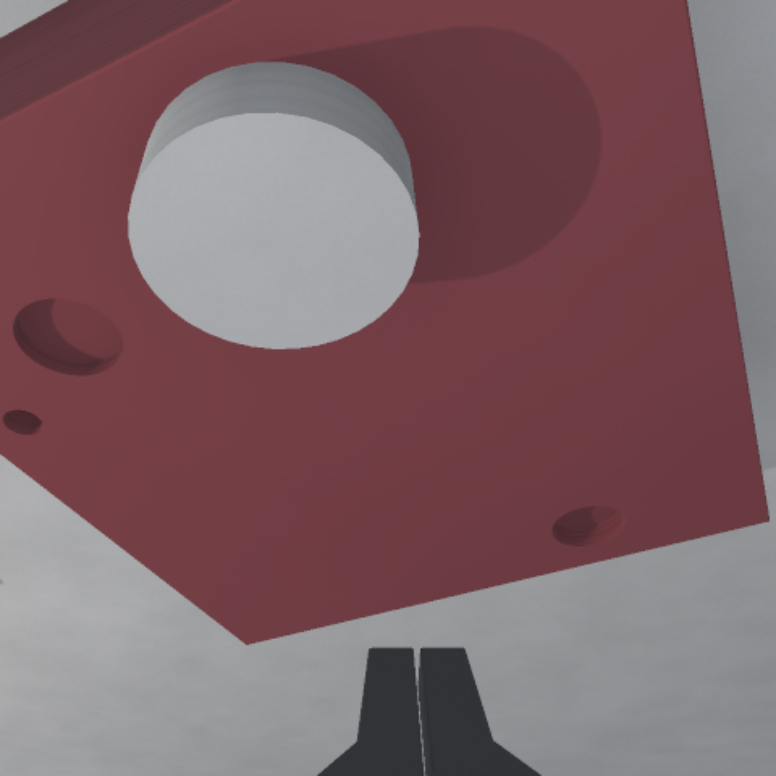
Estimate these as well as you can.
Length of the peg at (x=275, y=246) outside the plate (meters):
0.017m
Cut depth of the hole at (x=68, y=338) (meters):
0.004m
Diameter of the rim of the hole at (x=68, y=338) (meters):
0.023m
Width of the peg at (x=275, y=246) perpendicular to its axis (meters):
0.050m
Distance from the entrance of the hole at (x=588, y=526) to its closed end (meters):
0.006m
